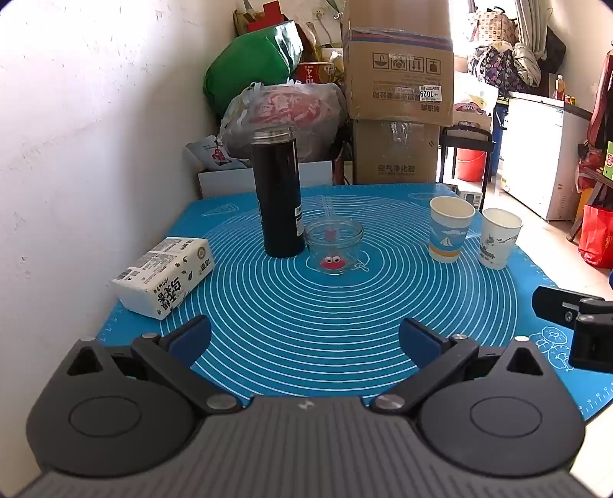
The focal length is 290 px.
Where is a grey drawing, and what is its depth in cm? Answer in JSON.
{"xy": [499, 240], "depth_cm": 34.5}
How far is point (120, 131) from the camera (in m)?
0.393
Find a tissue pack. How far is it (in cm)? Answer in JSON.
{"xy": [162, 277], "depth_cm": 31.9}
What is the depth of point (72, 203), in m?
0.292
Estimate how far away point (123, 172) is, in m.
0.413
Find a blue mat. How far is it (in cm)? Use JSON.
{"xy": [306, 330], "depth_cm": 31.1}
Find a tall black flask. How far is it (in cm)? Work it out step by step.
Location: (276, 197)
Opposite edges: (271, 125), (283, 258)
Size in the image = √((283 − 271)² + (258 − 125)²) = 134 px
Physical size ≈ 19.8 cm
Depth = focal length × physical size ÷ size in the image = 290 × 19.8 ÷ 134 = 42.9 cm
